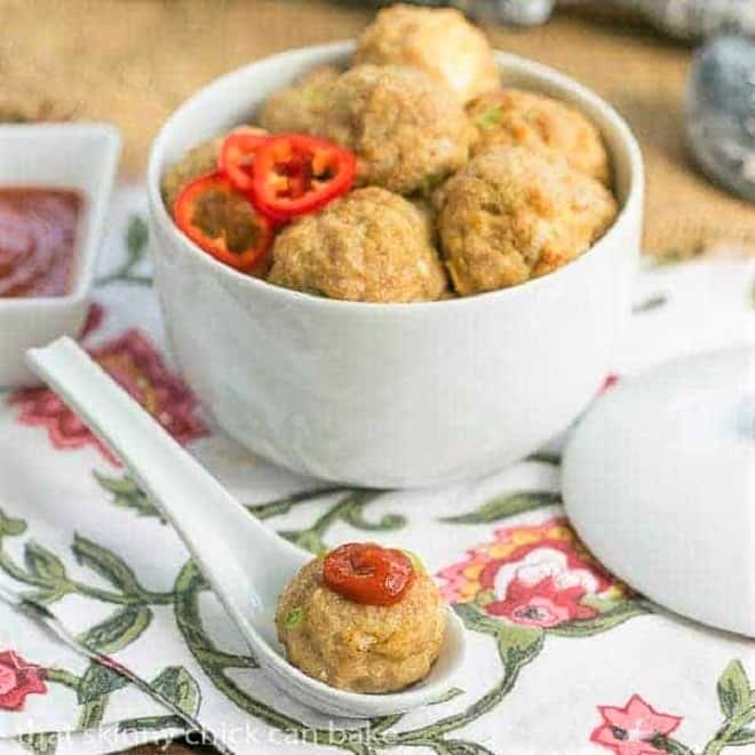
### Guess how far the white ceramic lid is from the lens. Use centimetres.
60.9 cm

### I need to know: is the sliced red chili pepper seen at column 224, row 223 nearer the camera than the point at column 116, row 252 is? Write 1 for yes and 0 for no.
1

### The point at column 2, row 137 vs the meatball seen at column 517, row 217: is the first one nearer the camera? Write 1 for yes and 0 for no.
0

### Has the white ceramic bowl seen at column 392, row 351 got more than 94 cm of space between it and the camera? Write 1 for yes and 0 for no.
0

